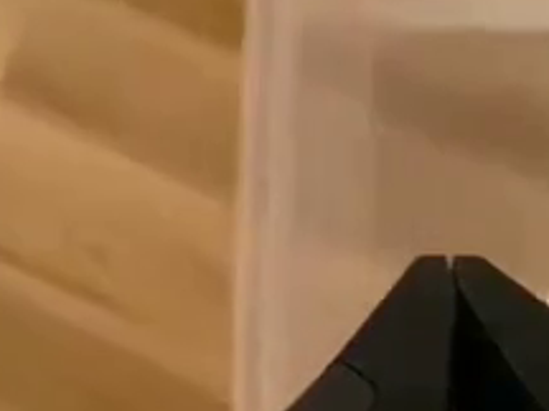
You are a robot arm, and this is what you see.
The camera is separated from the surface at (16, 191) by 10.8 in.
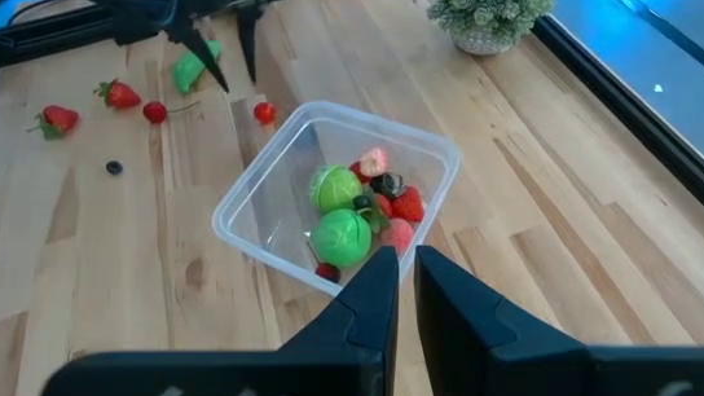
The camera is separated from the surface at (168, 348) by 14.5 in.
